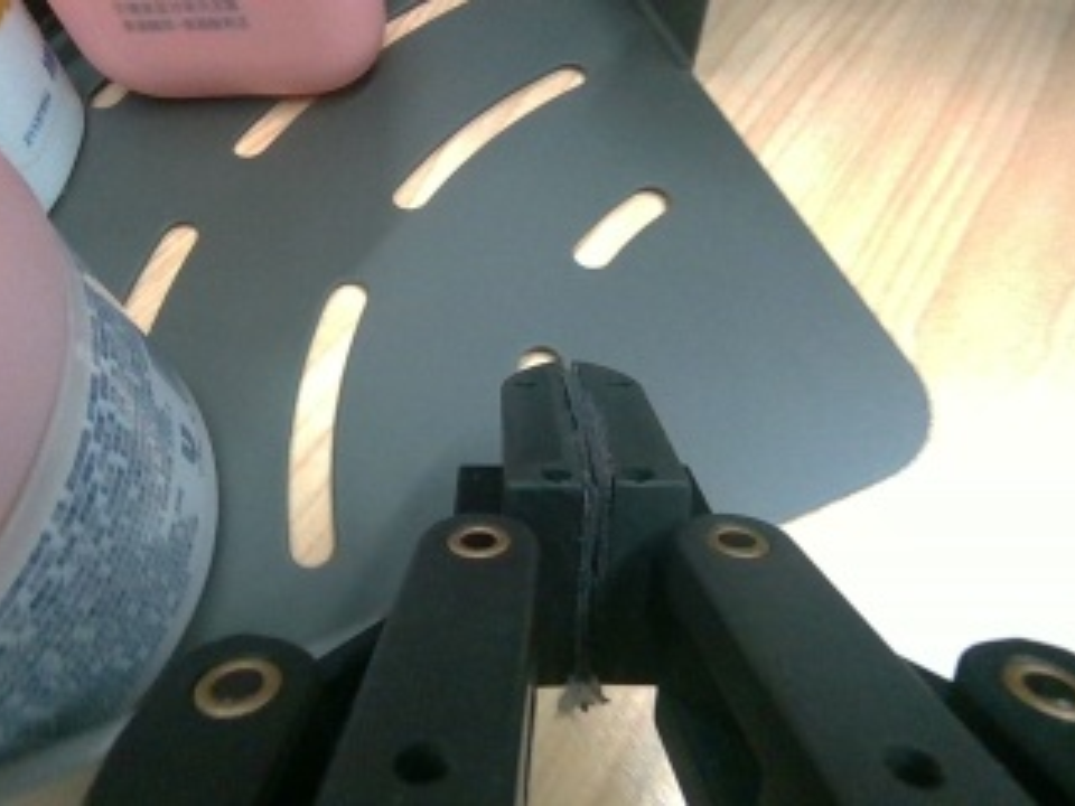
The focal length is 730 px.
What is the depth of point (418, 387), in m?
0.135
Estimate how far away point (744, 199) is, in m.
0.152
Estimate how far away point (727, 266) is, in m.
0.144
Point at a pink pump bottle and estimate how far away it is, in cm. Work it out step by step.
Pixel: (179, 48)
Edge pixels: (82, 48), (377, 48)
Size in pixels = 377 - 82 = 295 px
True size ≈ 6.2 cm
Distance = focal length × true size / size in pixels = 730 × 6.2 / 295 = 15.3 cm
